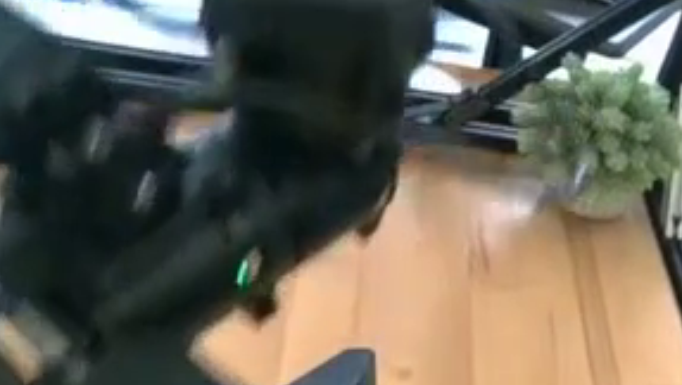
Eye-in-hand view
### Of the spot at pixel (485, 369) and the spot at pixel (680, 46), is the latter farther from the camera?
yes

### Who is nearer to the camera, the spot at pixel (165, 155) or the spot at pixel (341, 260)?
the spot at pixel (165, 155)

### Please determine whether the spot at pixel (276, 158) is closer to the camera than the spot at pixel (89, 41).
yes

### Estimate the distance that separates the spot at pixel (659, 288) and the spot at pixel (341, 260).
29.1 cm

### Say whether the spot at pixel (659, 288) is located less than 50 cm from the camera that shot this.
no

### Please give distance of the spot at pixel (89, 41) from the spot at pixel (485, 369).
59.0 cm

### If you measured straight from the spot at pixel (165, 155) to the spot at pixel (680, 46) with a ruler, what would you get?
62.5 cm

